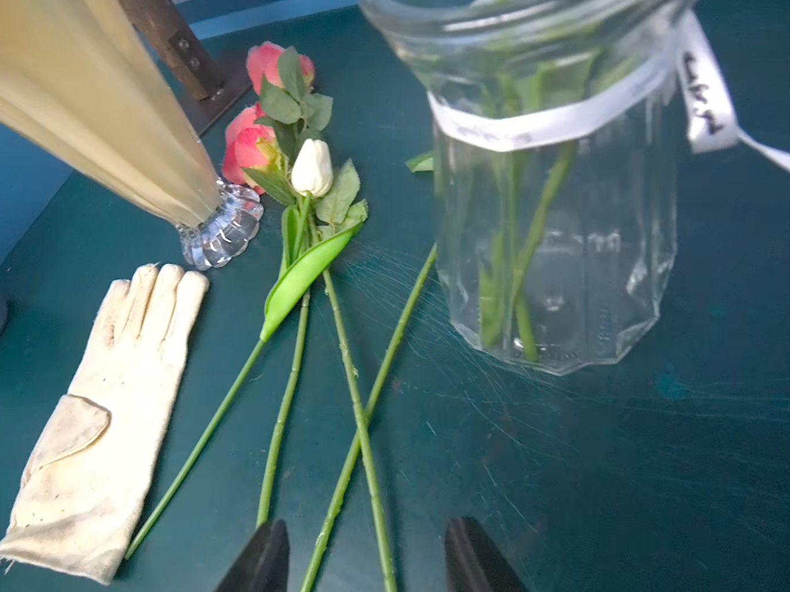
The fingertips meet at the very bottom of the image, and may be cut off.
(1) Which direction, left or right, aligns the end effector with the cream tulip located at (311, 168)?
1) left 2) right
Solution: 1
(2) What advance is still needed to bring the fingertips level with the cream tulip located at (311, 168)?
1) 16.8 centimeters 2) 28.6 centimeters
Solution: 2
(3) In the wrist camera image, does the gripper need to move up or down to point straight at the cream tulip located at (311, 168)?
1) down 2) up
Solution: 2
